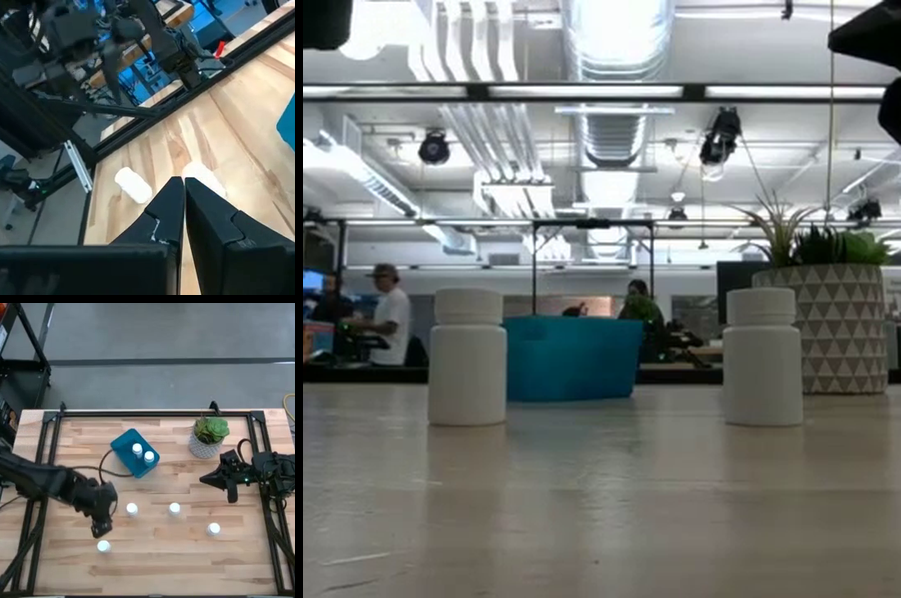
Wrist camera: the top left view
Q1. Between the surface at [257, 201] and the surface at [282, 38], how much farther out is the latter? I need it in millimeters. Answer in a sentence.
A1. Relative to the surface at [257, 201], the surface at [282, 38] is further back by 262 mm.

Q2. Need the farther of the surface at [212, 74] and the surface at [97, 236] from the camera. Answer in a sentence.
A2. As for the surface at [212, 74] and the surface at [97, 236], the farther away is the surface at [212, 74].

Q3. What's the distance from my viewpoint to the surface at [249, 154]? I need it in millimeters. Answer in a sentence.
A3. The surface at [249, 154] lies at roughly 436 mm from the camera.

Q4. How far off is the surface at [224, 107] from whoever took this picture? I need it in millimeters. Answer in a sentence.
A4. Seen from the camera, the surface at [224, 107] lies at a depth of 581 mm.

